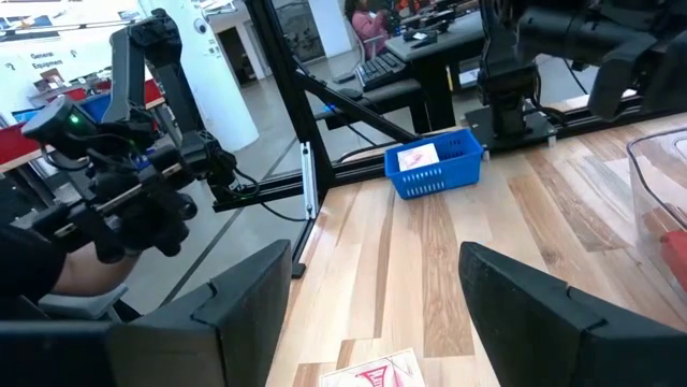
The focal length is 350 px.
the spot at [305, 22] to the spot at [218, 89] depth separation: 0.96 m
the spot at [485, 15]/the spot at [258, 137] closer to camera: the spot at [485, 15]
measured depth of the spot at [48, 45]: 3.65 m
